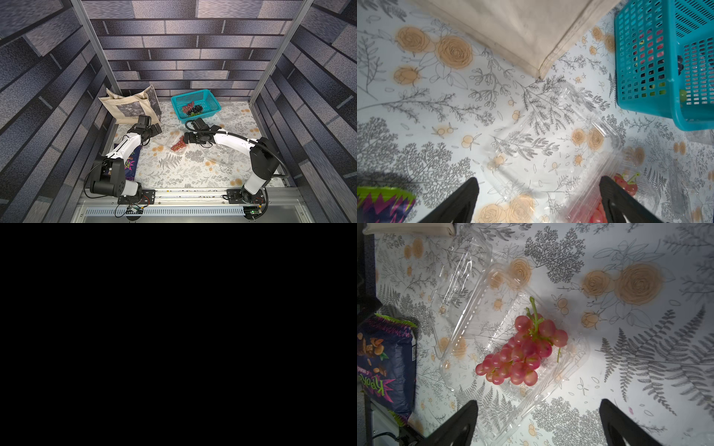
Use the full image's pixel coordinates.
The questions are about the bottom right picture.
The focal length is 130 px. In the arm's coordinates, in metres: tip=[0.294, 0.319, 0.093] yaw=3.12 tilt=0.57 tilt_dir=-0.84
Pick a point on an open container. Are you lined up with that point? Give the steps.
Open container: pixel (449, 377)
Where the gripper would land: (561, 372)
Offset right in the image ≈ -0.230 m
Offset up in the image ≈ -0.041 m
Image right, in the arm's axes = (cos(yaw), sin(yaw)) = (cos(3.12), sin(3.12)) = (-1.000, 0.022)
Image up, in the arm's axes = (-sin(yaw), cos(yaw)) = (-0.022, -1.000)
Move = offset right · image right + offset up · image up = -0.230 · (-1.000, 0.022) + (-0.041) · (-0.022, -1.000) = (0.231, 0.036) m
New position = tip + move = (0.294, 0.319) + (0.231, 0.036) = (0.525, 0.355) m
Distance to move = √(0.231² + 0.036²) = 0.234 m
Lined up (within 0.02 m)? 0.234 ≥ 0.02, so no
